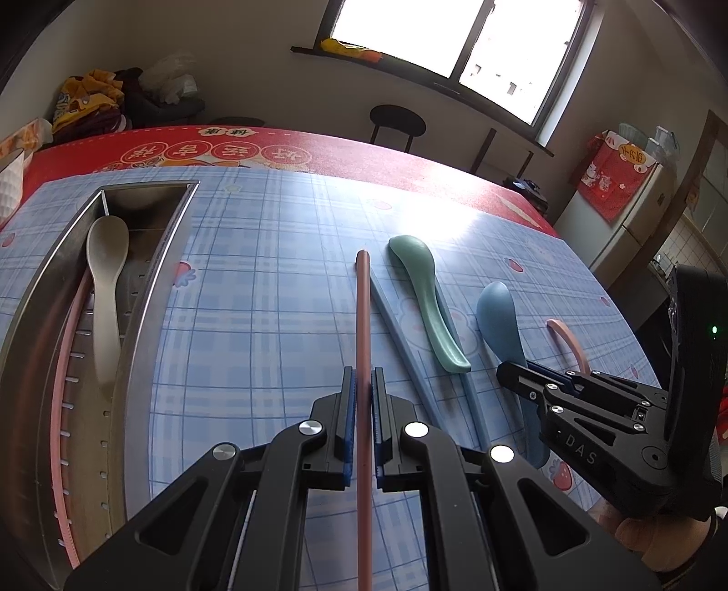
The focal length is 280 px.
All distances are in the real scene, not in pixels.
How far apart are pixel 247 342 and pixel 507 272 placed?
27.8cm

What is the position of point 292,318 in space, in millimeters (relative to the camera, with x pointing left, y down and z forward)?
(41, 10, 163)

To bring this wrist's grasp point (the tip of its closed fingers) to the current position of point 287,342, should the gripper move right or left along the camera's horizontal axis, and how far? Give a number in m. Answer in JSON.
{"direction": "left", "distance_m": 0.041}

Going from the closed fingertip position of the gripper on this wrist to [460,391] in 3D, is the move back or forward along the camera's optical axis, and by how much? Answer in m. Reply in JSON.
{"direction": "forward", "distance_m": 0.032}

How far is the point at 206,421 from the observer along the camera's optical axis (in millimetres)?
107

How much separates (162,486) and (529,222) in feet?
2.068

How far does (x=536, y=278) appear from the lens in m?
0.308

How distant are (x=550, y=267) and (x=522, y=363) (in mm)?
278

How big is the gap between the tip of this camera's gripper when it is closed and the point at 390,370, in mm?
33

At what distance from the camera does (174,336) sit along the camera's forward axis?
0.129 metres

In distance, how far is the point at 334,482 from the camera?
2.53 inches

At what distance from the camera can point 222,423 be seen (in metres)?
0.110

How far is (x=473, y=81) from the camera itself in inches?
40.88

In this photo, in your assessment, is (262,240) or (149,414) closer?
(149,414)

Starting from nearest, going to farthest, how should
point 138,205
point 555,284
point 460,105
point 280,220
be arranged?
point 138,205
point 280,220
point 555,284
point 460,105

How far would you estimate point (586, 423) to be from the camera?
91mm

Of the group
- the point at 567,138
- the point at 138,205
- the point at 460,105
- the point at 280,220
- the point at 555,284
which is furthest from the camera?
the point at 567,138

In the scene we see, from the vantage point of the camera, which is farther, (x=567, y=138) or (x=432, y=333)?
(x=567, y=138)

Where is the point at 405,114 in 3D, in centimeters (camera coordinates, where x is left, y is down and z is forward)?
(-18.0, -78.0, 96.4)

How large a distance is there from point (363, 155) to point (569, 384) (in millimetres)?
425

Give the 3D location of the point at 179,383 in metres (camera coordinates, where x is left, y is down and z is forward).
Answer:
(0.091, 0.041, 0.114)

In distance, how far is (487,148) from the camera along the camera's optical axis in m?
1.211

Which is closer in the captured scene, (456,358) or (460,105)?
(456,358)

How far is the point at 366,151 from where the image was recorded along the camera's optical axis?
0.439m

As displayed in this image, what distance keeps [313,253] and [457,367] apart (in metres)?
0.131

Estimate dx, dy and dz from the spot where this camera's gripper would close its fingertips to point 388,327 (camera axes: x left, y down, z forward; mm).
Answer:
(-18, -19, 49)

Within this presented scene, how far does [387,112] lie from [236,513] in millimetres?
1242
